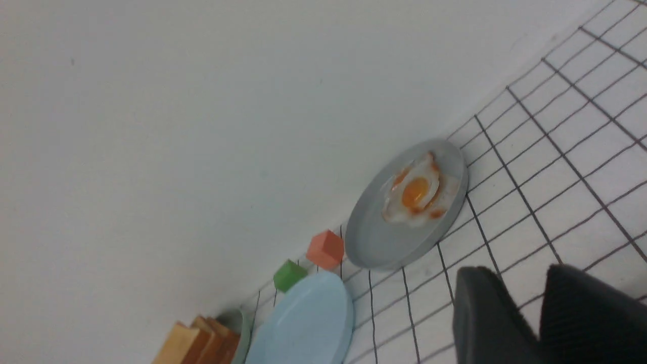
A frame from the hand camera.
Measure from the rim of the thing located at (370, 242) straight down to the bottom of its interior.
About 2 cm
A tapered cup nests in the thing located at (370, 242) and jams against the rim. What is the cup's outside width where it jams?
About 17 cm
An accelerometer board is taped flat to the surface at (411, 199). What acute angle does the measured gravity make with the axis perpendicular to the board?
About 15 deg
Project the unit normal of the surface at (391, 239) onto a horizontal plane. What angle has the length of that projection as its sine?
About 0 deg
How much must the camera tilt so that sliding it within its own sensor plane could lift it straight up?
About 20 deg
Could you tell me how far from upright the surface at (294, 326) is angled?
About 82 deg
